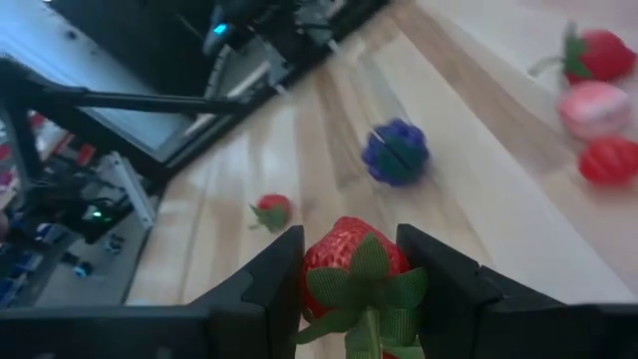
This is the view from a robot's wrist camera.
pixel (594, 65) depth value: 190 mm.
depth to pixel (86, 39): 3541 mm.
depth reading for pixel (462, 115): 259 mm.
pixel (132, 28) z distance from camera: 3769 mm.
